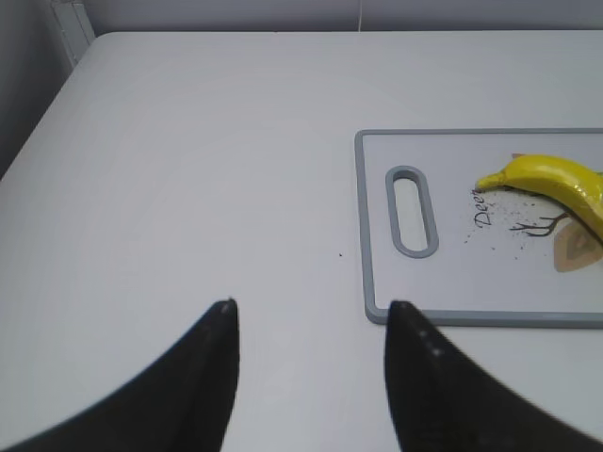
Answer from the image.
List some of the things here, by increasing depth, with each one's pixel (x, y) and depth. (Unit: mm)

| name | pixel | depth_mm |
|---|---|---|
| white cutting board | [501, 257] | 398 |
| yellow banana | [579, 188] | 405 |

